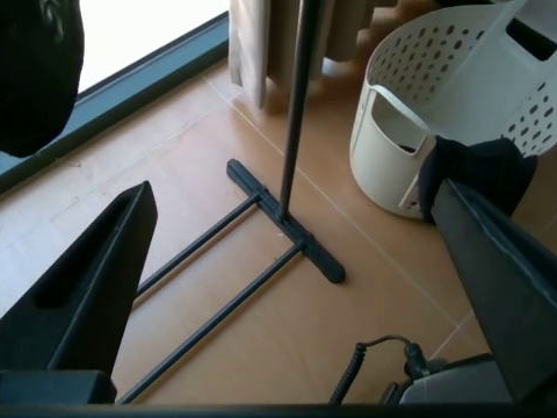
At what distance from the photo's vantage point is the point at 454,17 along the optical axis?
82.4cm

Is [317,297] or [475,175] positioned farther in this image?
[317,297]

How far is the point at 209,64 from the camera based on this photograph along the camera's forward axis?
1.16 m

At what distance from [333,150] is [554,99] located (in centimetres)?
50.2

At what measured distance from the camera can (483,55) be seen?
2.787 feet

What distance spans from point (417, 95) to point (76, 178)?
90.2 cm

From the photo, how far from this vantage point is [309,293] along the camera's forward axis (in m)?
0.88

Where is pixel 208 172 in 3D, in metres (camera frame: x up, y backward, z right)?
(0.098, -0.999, -0.187)

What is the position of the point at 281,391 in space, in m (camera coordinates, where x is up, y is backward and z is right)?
(-0.383, -0.786, 0.006)

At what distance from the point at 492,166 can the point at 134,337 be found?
788mm

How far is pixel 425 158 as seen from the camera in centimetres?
67.3

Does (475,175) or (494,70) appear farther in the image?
(494,70)

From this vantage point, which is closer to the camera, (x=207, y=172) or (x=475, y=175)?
(x=475, y=175)

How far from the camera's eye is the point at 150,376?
77.4 centimetres

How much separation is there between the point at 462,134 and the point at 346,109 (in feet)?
1.05

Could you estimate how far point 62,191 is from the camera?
96.2 centimetres

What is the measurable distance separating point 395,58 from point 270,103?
14.99 inches

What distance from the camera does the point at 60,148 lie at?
987 mm

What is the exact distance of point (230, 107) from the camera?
3.575 feet

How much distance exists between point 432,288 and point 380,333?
16.8cm

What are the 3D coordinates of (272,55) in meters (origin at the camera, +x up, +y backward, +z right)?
(0.412, -1.007, -0.018)
